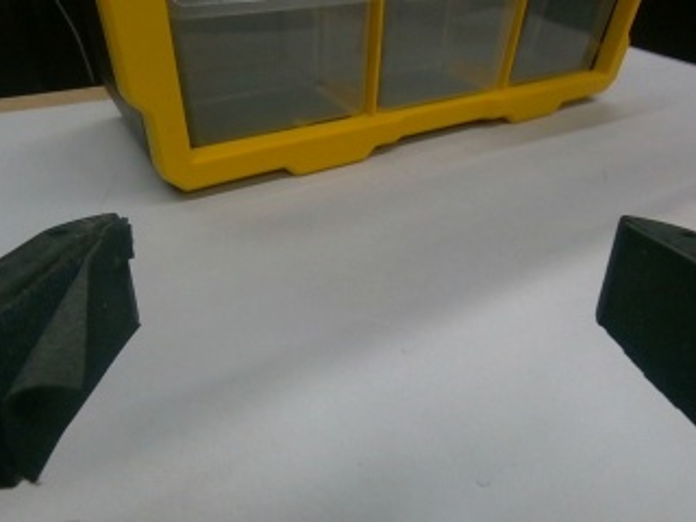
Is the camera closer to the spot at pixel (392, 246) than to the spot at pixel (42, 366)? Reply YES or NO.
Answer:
NO
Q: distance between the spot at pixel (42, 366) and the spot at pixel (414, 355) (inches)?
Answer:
5.5
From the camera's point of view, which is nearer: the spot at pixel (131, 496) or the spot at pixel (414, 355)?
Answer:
spot at pixel (131, 496)
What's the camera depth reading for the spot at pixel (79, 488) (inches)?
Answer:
5.4
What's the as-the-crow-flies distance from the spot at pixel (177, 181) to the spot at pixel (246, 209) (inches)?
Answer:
1.5
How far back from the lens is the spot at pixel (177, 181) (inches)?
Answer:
9.8
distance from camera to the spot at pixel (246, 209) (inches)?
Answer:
10.3
